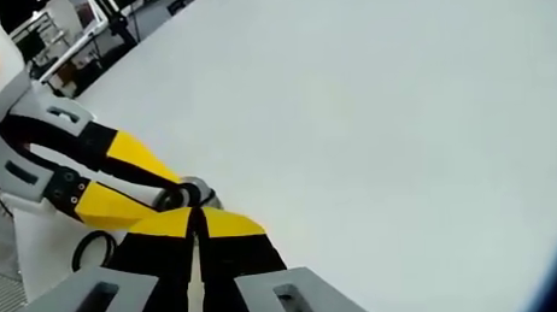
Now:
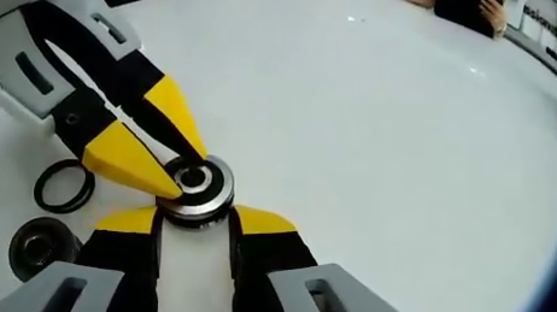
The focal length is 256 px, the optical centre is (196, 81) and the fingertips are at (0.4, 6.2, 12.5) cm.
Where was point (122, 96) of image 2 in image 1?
[96, 162]
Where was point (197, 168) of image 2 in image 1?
[176, 192]
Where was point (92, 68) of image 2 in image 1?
[67, 150]
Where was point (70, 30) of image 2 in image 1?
[37, 129]
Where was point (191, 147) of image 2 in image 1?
[162, 178]
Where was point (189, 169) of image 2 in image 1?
[171, 196]
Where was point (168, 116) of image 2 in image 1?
[130, 161]
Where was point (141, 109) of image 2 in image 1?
[111, 165]
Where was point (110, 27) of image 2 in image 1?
[65, 112]
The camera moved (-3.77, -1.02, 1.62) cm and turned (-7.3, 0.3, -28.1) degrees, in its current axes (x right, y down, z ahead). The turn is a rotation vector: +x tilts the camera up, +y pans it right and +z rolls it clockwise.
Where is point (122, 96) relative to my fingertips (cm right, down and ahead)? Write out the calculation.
Match in image 1: (96, 162)
Lens distortion: too large to triangulate
Depth ≈ 13.6 cm
Right of the camera ≈ -4.1 cm
Down from the camera ≈ 0.9 cm
Offset = (right, down, depth) − fingertips = (-4.1, 0.9, 13.6) − (0.4, 6.2, 12.5) = (-4.5, -5.3, 1.1) cm
Between the fingers? no
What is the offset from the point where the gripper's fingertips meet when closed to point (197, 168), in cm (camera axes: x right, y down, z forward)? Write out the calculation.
Match in image 1: (176, 192)
Lens distortion: too large to triangulate
Depth ≈ 13.1 cm
Right of the camera ≈ 0.0 cm
Down from the camera ≈ 4.7 cm
Offset = (right, down, depth) − fingertips = (0.0, 4.7, 13.1) − (0.4, 6.2, 12.5) = (-0.4, -1.5, 0.6) cm
Between the fingers? maybe
